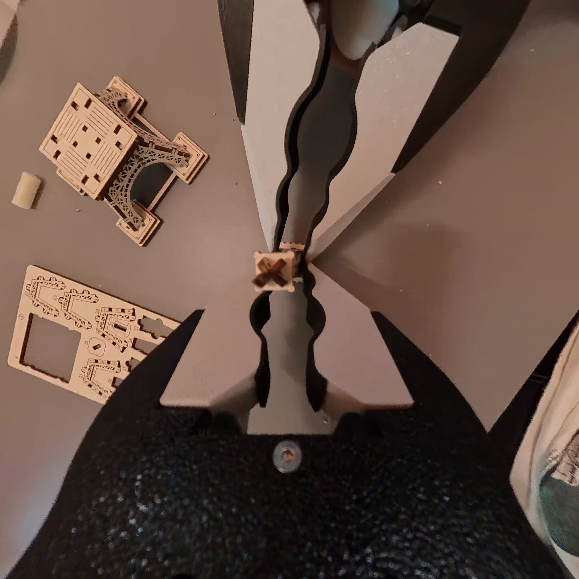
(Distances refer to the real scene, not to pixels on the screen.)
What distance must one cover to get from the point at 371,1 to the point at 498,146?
127 millimetres

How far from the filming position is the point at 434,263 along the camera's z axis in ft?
0.56

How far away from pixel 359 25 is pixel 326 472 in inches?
5.73

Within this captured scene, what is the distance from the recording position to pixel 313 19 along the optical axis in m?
0.08

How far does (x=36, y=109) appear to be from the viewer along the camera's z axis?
7.16 inches

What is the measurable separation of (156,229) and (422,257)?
196 mm

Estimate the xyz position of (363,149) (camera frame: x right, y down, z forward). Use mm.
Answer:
(30, -56, 97)

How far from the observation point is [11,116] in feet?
0.60

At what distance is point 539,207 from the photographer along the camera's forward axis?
0.16 meters

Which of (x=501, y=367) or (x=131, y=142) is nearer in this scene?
(x=131, y=142)

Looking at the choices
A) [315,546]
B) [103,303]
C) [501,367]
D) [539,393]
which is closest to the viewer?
[315,546]

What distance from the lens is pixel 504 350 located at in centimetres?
17.1

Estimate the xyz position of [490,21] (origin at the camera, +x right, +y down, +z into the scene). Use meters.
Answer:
(0.059, -0.079, 0.072)

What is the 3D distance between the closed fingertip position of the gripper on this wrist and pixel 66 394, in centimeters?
22.4

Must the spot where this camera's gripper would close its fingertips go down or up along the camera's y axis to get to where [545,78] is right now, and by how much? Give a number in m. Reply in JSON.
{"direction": "up", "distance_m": 0.116}

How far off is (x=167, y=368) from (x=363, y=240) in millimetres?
145

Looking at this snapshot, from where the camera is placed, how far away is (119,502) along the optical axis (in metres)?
0.04

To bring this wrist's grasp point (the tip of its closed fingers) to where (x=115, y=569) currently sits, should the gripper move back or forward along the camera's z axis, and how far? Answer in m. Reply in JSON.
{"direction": "back", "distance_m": 0.116}

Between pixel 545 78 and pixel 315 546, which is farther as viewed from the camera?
pixel 545 78

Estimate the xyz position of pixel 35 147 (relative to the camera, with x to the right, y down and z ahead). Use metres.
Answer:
(-0.194, -0.108, 0.185)

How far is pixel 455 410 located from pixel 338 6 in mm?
141

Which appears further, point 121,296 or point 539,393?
point 539,393

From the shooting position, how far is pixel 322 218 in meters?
0.12

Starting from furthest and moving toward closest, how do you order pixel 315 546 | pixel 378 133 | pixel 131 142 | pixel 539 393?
pixel 539 393
pixel 131 142
pixel 378 133
pixel 315 546

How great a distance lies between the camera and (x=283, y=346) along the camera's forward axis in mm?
186

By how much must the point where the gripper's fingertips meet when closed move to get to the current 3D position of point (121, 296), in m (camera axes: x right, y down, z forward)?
(-0.134, 0.020, 0.041)

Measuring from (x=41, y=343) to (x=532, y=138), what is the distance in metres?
0.39
